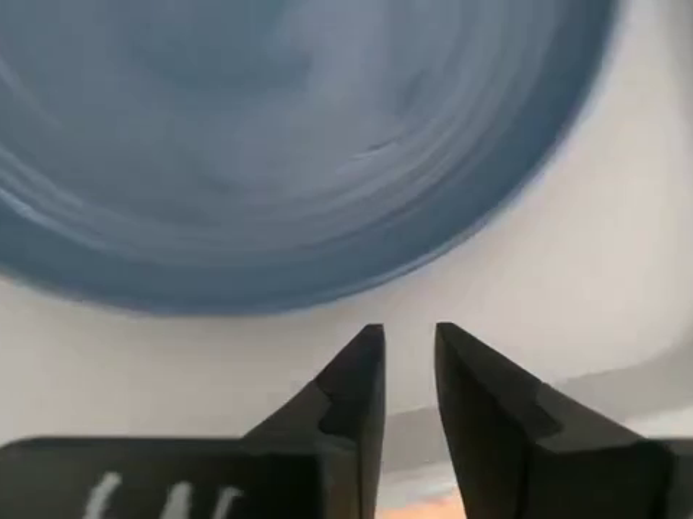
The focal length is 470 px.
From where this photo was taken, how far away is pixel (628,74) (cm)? 17.3 cm
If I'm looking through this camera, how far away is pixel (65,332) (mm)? 153 mm
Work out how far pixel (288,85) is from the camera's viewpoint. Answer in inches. 6.3 in
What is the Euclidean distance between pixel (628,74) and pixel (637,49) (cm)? 1.1 cm
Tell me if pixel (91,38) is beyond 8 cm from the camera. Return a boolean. true
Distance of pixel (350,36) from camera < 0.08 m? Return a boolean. false
